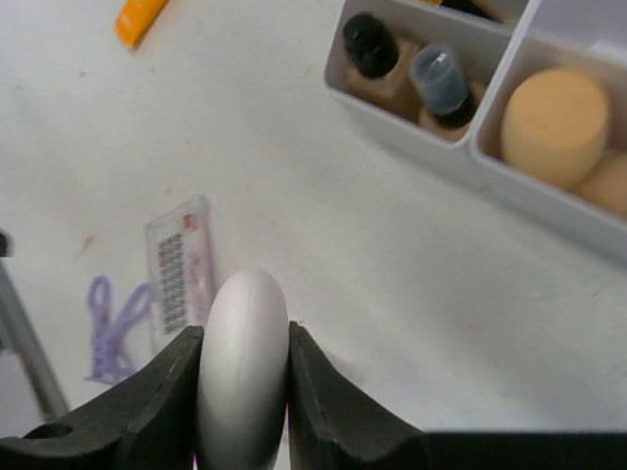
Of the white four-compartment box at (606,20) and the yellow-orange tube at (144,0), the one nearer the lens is the white four-compartment box.
